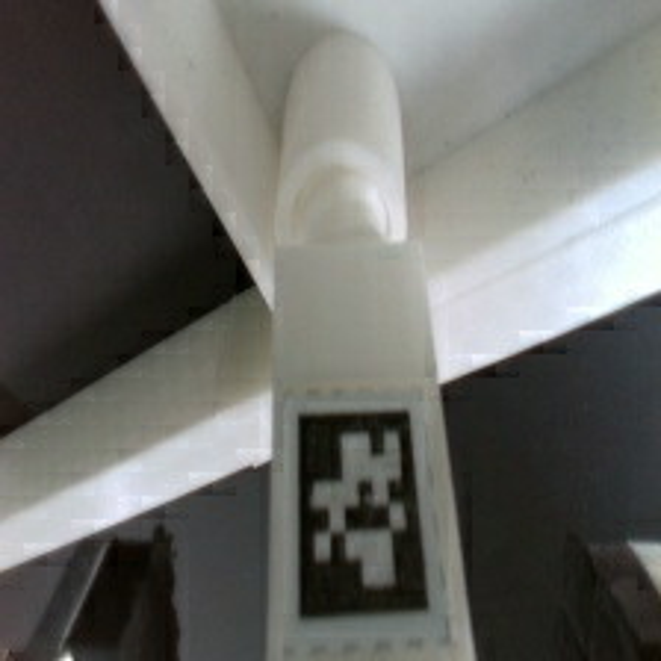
Input: Looking at this photo, what's the depth of the spot at (376, 500)? Give it in inches. Use a full sentence.
Output: From the viewpoint of this photo, the spot at (376, 500) is 3.1 inches away.
Input: Given the spot at (81, 84) and the spot at (396, 414), return the one farther from the camera. Use a full sentence.
Output: Of the spot at (81, 84) and the spot at (396, 414), the one with the larger depth is the spot at (81, 84).
Input: Distance from camera: which is greater, the spot at (140, 485) or the spot at (334, 358)? Use a full sentence.
Output: For the spot at (140, 485) versus the spot at (334, 358), the deeper object is the spot at (140, 485).
Input: Which of the spot at (408, 423) and the spot at (84, 234) is at the greater distance from the camera? Use a full sentence.
Output: When the spot at (408, 423) and the spot at (84, 234) are compared by camera distance, the farther is the spot at (84, 234).
